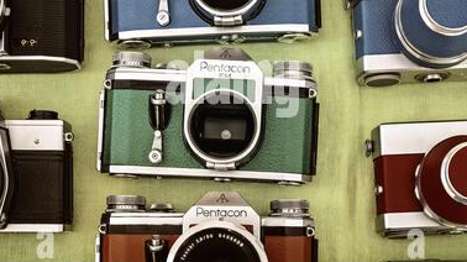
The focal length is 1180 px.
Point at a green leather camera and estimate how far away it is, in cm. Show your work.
Position in the image: (209, 118)
Edges: (100, 115), (318, 122)
Size in pixels = sqrt((318 - 100)**2 + (122 - 115)**2) = 218 px
Physical size ~ 14.5 cm
Depth = focal length * physical size / size in pixels = 1180 * 14.5 / 218 = 78.5 cm
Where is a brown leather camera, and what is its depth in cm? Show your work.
Position in the image: (205, 236)
Edges: (99, 236), (316, 241)
Size in pixels = sqrt((316 - 99)**2 + (241 - 236)**2) = 217 px
Physical size ~ 14.1 cm
Depth = focal length * physical size / size in pixels = 1180 * 14.1 / 217 = 76.7 cm
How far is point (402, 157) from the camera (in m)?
0.793
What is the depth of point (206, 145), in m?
0.785
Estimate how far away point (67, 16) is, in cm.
81.2
